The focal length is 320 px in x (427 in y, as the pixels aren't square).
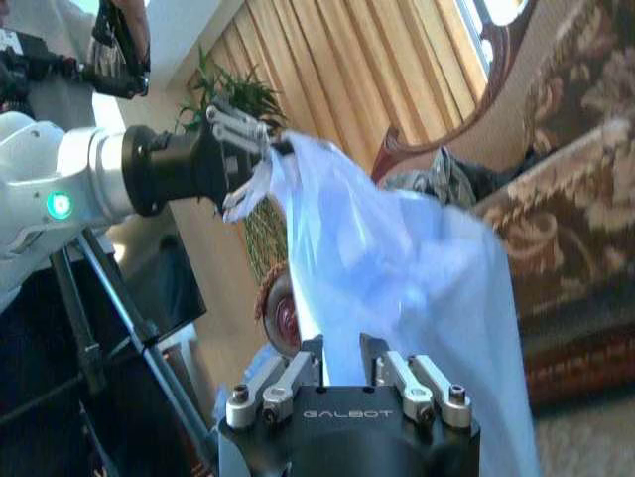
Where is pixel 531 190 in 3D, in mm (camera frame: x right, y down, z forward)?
(475, -95, 725)

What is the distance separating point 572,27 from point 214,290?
2529mm

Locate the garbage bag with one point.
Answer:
(397,267)

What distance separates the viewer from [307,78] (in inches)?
102.86

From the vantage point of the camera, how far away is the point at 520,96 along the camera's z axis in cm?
144.1

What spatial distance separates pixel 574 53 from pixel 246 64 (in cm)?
242.7

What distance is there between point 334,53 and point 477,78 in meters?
1.04

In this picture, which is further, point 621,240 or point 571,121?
point 571,121

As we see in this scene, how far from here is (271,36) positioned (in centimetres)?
270.5

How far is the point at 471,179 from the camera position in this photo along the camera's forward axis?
130.9 cm

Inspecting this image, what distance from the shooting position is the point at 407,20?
2.17m

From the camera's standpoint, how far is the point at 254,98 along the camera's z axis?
2.15 metres

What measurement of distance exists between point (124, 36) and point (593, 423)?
1.29 m

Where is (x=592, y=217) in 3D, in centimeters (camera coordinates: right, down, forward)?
(55.0, -4.5, 64.8)

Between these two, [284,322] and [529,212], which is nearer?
[529,212]

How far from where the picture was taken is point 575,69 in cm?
113.9

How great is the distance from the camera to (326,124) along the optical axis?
260.7 cm

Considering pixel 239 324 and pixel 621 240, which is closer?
pixel 621 240
